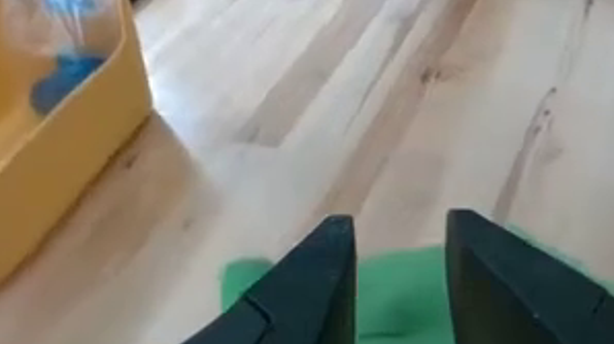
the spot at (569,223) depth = 15.0in.
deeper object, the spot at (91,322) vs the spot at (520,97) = The spot at (520,97).
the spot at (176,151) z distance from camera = 20.8in.
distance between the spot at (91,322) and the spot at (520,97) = 12.9in.
